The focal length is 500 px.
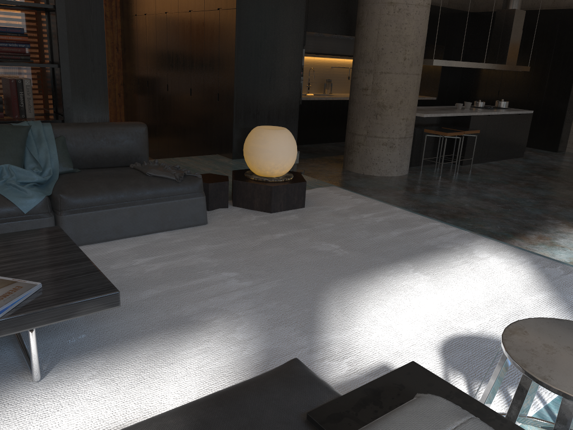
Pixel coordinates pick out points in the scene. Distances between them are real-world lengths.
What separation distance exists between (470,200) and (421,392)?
226 inches

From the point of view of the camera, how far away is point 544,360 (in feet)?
4.45

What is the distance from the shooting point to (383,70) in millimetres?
7312

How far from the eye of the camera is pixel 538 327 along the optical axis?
1.53 m

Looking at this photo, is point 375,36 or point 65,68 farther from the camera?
point 375,36

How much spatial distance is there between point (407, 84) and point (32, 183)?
576 cm

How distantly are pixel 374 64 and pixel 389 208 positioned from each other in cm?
368

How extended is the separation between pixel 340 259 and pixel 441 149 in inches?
239

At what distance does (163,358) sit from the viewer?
6.78ft

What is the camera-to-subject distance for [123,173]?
11.3 feet

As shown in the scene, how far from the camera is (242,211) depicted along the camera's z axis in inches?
160

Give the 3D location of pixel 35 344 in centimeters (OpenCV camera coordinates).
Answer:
(-92, 47, 182)

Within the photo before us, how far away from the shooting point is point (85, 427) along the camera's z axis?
1.66 metres

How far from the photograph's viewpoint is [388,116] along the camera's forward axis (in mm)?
7496

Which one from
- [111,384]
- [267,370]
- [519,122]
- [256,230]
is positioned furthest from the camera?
[519,122]

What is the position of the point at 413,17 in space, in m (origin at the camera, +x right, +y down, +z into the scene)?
(1.82, -2.83, 7.11)

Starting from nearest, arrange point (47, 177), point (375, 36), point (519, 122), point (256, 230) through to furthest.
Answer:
point (47, 177) → point (256, 230) → point (375, 36) → point (519, 122)

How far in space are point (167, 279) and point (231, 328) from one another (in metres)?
0.64

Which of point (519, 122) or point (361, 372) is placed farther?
point (519, 122)

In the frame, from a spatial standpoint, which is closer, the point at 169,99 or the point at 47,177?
the point at 47,177

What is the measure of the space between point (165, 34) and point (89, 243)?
477 cm

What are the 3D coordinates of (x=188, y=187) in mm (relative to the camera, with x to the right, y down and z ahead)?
(-700, -194, 3539)

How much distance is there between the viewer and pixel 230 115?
5.98m
